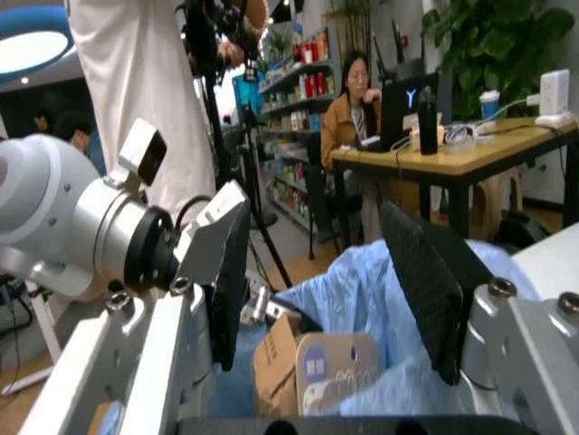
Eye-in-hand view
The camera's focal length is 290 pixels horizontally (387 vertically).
Say the depth of the point at (x=551, y=226). Roughly is fine. -> 85 in
Which is farther from the spot the photo was taken from, the point at (x=211, y=80) or the point at (x=80, y=210)? -> the point at (x=211, y=80)
How far into the scene is the point at (x=460, y=180), counting from the camera? Roughly is fine. -> 41 in
How far back from the lens is the point at (x=498, y=56)? Roughly is fine. -> 78 in
the depth at the point at (x=109, y=215)? Roughly is fine. -> 11 in
